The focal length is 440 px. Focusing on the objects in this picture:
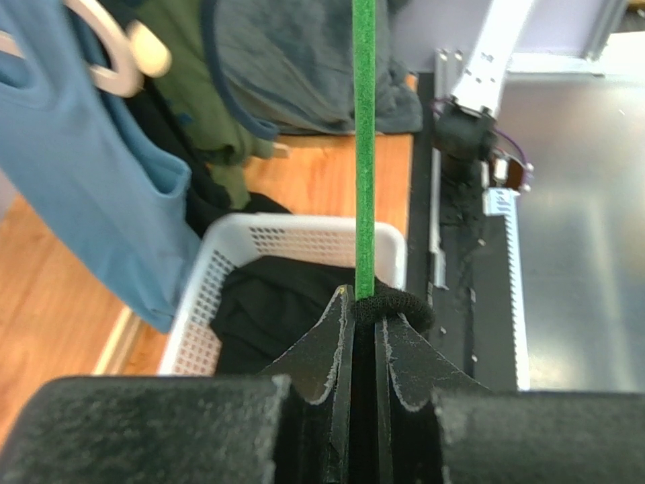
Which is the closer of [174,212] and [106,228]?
[174,212]

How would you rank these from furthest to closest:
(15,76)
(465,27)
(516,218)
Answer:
(465,27), (516,218), (15,76)

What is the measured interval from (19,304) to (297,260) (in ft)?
1.496

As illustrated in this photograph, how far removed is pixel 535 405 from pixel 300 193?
2.350ft

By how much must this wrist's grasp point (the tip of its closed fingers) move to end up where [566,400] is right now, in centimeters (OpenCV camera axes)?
(0.4, -0.8, -11.7)

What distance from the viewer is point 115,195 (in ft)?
1.586

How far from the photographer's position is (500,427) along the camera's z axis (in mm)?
31

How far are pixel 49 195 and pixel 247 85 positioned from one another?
32.6 centimetres

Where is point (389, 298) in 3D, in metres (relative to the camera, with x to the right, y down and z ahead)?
(0.019, 0.016, 0.123)

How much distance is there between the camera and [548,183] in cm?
66.7

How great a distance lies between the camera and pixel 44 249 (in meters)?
0.766

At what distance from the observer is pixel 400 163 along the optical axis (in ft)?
2.423

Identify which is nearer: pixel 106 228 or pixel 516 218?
pixel 106 228

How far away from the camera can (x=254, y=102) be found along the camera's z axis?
0.733 m

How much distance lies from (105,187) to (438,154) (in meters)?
0.503

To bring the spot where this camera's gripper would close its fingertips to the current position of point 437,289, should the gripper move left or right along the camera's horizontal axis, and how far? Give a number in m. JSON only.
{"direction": "right", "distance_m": 0.151}

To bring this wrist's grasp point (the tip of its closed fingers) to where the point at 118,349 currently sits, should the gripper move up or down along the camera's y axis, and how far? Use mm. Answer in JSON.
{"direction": "down", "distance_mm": 129}

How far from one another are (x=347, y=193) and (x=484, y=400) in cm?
69.9

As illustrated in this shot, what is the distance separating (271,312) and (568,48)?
752 millimetres

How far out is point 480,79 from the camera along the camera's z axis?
1.815 feet

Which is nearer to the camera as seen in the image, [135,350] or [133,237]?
[133,237]

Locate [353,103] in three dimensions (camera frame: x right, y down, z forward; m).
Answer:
(0.051, -0.226, 0.711)

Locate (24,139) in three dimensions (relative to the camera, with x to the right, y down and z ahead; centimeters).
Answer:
(-30.4, -10.5, 47.8)

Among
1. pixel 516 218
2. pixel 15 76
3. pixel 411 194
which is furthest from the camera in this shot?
pixel 411 194

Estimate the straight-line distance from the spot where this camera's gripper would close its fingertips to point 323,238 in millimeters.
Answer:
444

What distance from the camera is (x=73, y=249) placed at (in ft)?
1.987

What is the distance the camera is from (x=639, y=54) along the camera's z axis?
0.770 m
